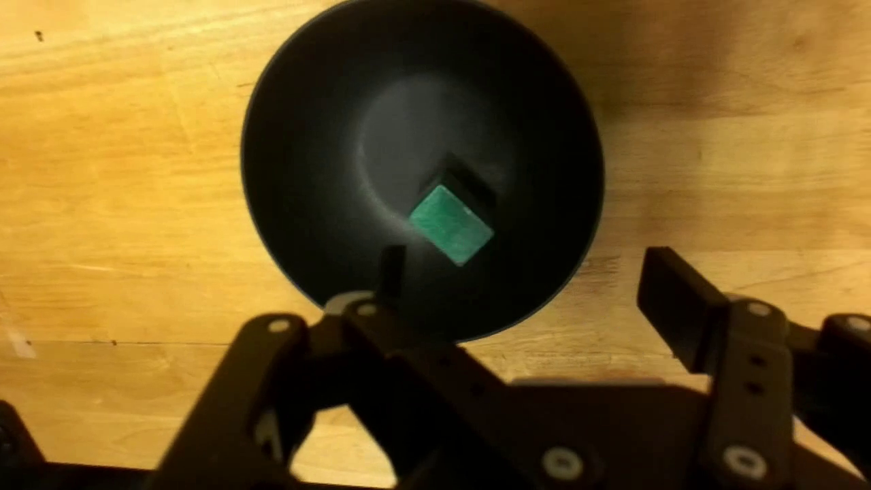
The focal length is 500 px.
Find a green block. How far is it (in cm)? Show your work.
Location: (452, 226)
Opposite edges: (423, 200), (478, 251)
Size in the image = sqrt((478 - 423)^2 + (251 - 200)^2) = 75 px
Actual size ≈ 4.1 cm
Distance = focal length * actual size / size in the image = 500 * 4.1 / 75 = 27.3 cm
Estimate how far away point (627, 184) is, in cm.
27.3
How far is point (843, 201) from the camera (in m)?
0.26
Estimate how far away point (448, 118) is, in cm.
27.5
